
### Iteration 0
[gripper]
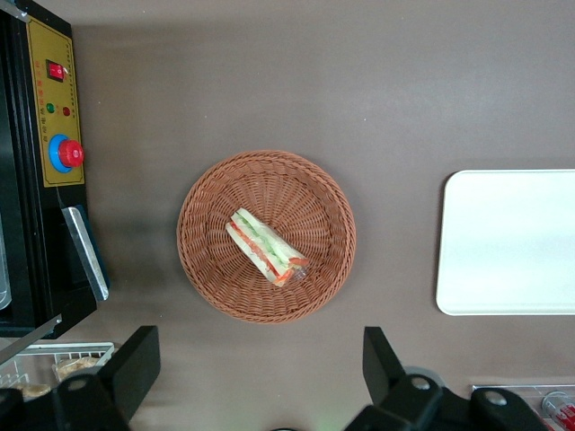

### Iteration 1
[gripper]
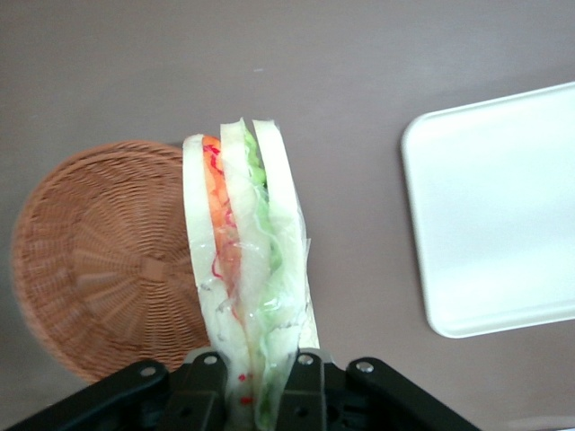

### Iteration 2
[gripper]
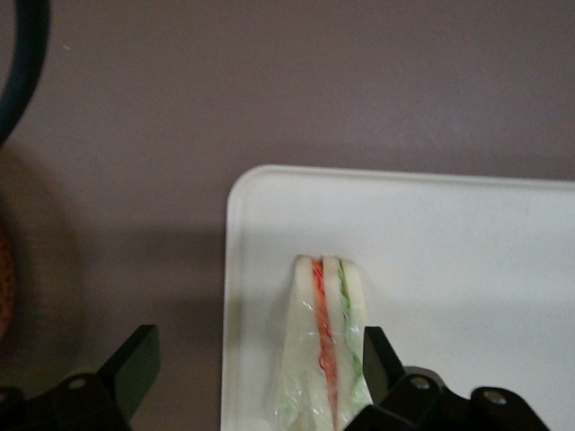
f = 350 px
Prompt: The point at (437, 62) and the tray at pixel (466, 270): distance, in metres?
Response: About 0.162m

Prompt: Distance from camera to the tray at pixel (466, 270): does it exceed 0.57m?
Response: No

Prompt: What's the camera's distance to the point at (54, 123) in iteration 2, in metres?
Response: About 0.283m

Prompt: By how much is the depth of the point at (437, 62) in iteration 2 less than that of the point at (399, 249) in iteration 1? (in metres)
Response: 0.149m

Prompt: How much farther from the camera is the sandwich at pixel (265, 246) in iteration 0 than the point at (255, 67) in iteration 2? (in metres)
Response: 0.262m

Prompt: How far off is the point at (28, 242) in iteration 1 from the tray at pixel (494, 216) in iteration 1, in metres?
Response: About 0.518m

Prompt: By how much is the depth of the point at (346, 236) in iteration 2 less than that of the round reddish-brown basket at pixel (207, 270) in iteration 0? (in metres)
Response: 0.333m

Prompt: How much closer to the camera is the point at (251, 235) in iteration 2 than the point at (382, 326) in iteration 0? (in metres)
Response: 0.374m

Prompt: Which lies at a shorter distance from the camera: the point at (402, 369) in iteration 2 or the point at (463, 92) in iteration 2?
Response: The point at (402, 369) in iteration 2

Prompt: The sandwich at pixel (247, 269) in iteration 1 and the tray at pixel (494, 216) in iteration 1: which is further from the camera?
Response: The tray

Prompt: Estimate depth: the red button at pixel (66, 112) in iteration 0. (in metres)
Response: About 0.546m

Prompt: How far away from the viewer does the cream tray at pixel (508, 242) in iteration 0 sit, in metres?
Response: About 0.614m

